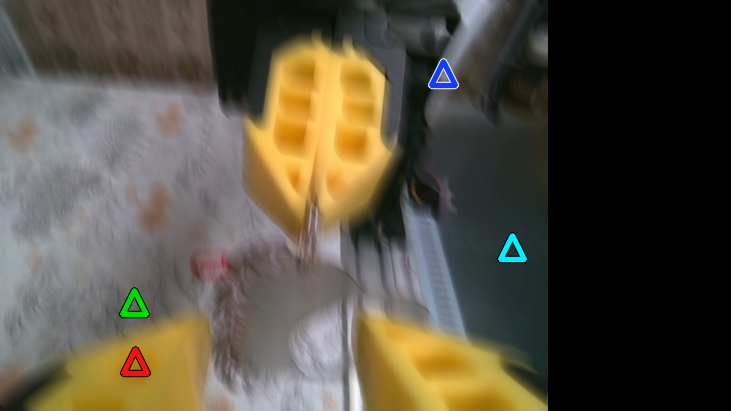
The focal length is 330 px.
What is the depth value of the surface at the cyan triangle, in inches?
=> 17.2
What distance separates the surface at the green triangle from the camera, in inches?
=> 14.4
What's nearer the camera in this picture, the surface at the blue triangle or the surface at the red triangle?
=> surface at the red triangle
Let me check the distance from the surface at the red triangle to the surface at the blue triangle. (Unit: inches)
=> 15.9
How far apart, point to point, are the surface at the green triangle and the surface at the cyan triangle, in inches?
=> 18.8
